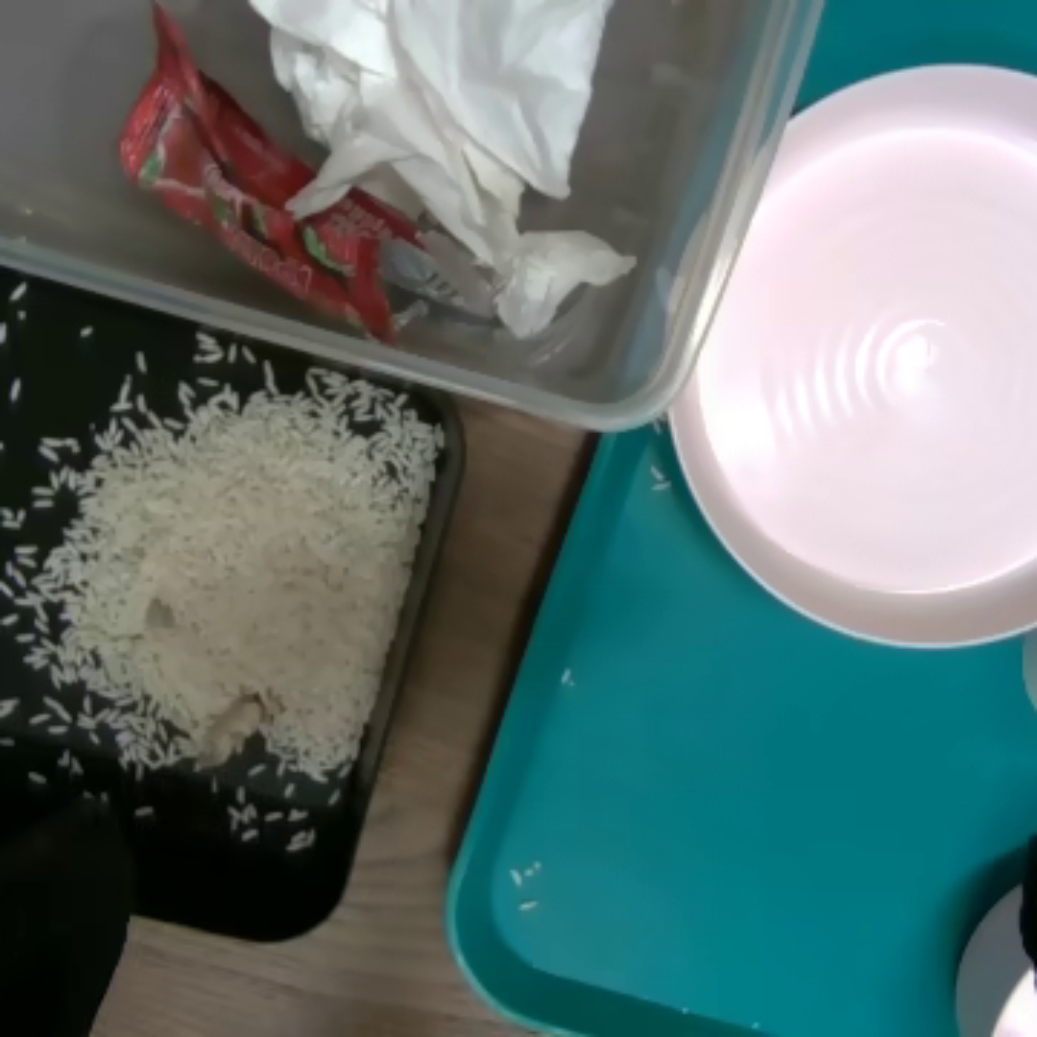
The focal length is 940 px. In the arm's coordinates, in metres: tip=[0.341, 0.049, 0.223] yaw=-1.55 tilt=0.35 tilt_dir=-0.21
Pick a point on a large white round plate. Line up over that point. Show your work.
Large white round plate: pixel (946, 404)
Spot straight below the gripper: (523, 543)
Error right in the image ≈ 0.145 m
Error up in the image ≈ 0.049 m
Image right, in the arm's axes = (cos(yaw), sin(yaw)) = (cos(-1.55), sin(-1.55)) = (0.021, -1.000)
Image up, in the arm's axes = (-sin(yaw), cos(yaw)) = (1.000, 0.021)
Move = error right · image right + error up · image up = 0.145 · (0.021, -1.000) + 0.049 · (1.000, 0.021) = (0.052, -0.144) m
New position = tip + move = (0.341, 0.049) + (0.052, -0.144) = (0.393, -0.095) m
Distance to move = √(0.052² + (-0.144)²) = 0.153 m
Lined up to begin with (within 0.02 m)? 0.153 ≥ 0.02, so no
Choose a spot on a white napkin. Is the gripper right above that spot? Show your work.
White napkin: pixel (442, 84)
Spot straight below the gripper: (523, 543)
Error right in the image ≈ -0.024 m
Error up in the image ≈ 0.132 m
Image right, in the arm's axes = (cos(yaw), sin(yaw)) = (cos(-1.55), sin(-1.55)) = (0.021, -1.000)
Image up, in the arm's axes = (-sin(yaw), cos(yaw)) = (1.000, 0.021)
Move = error right · image right + error up · image up = -0.024 · (0.021, -1.000) + 0.132 · (1.000, 0.021) = (0.131, 0.027) m
New position = tip + move = (0.341, 0.049) + (0.131, 0.027) = (0.472, 0.076) m
Distance to move = √(0.131² + 0.027²) = 0.134 m
Lined up (within 0.02 m)? 0.134 ≥ 0.02, so no
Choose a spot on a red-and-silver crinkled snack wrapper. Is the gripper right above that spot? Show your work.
Red-and-silver crinkled snack wrapper: pixel (197, 156)
Spot straight below the gripper: (523, 543)
Error right in the image ≈ -0.090 m
Error up in the image ≈ 0.112 m
Image right, in the arm's axes = (cos(yaw), sin(yaw)) = (cos(-1.55), sin(-1.55)) = (0.021, -1.000)
Image up, in the arm's axes = (-sin(yaw), cos(yaw)) = (1.000, 0.021)
Move = error right · image right + error up · image up = -0.090 · (0.021, -1.000) + 0.112 · (1.000, 0.021) = (0.110, 0.092) m
New position = tip + move = (0.341, 0.049) + (0.110, 0.092) = (0.451, 0.141) m
Distance to move = √(0.110² + 0.092²) = 0.143 m
Lined up (within 0.02 m)? 0.143 ≥ 0.02, so no
